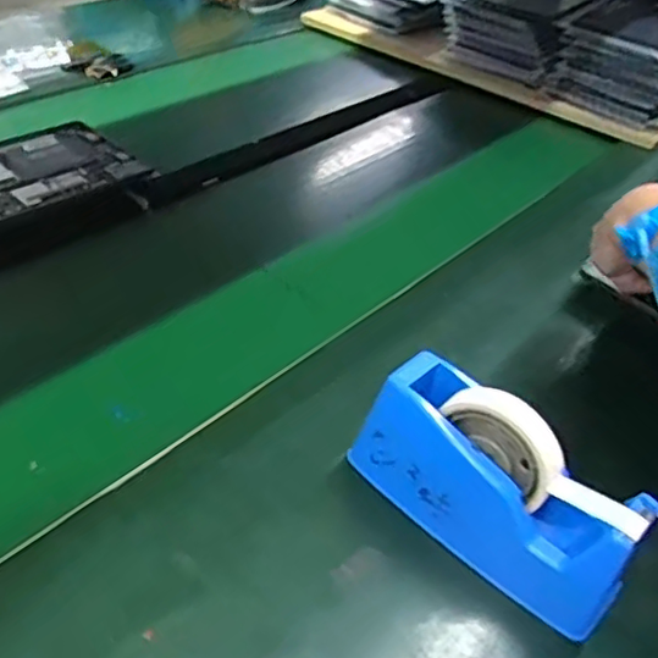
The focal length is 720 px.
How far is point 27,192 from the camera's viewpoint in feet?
2.49

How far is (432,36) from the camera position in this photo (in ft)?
4.06

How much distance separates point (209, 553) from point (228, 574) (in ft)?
0.07

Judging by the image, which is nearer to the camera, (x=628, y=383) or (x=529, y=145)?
(x=628, y=383)

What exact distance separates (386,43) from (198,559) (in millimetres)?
1027

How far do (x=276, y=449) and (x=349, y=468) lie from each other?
0.06 metres

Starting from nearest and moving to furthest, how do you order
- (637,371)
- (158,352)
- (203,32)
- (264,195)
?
(158,352) → (637,371) → (264,195) → (203,32)

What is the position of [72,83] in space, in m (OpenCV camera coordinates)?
(-0.373, -0.357, 1.023)

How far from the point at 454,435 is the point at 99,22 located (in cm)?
133.1

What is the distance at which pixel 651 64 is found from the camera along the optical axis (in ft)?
3.35

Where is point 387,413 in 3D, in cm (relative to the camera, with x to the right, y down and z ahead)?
(4.2, 6.2, 53.7)

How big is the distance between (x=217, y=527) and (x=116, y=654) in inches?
4.45

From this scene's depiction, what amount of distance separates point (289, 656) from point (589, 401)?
0.50 meters

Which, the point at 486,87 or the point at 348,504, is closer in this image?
the point at 348,504

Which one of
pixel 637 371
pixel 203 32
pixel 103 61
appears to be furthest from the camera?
pixel 203 32

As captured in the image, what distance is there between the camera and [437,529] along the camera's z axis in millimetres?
532

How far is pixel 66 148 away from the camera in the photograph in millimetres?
845

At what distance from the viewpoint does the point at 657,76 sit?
1028 mm

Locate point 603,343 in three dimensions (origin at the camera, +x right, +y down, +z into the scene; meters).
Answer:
(0.292, 0.016, 0.801)

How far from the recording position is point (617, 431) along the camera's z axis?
81.8 centimetres

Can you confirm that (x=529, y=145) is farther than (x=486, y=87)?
No

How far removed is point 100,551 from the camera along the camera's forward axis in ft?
1.58

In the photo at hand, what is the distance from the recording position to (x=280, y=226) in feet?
2.96
